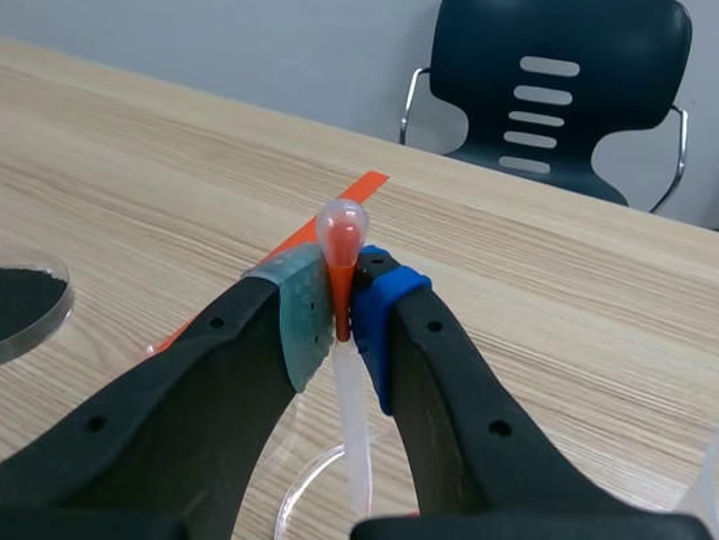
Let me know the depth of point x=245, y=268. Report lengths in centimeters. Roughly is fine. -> About 32 centimeters
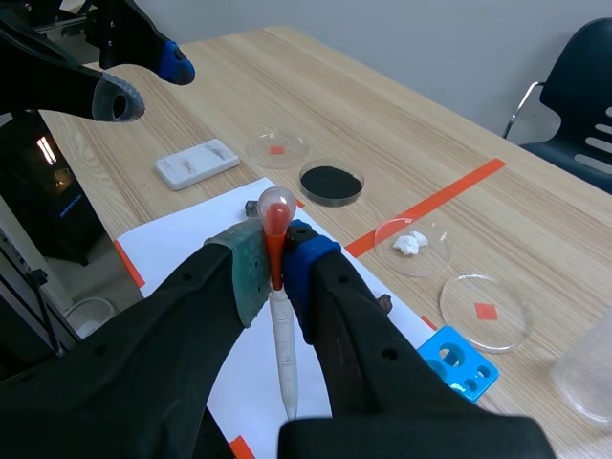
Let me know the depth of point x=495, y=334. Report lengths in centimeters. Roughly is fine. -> About 37 centimeters
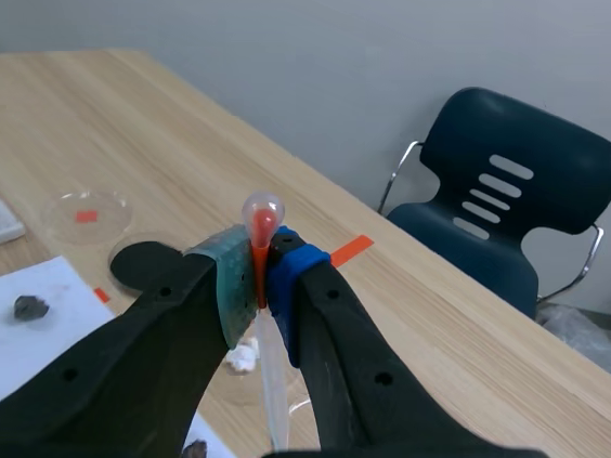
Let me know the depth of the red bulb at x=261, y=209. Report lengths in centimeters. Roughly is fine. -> About 11 centimeters
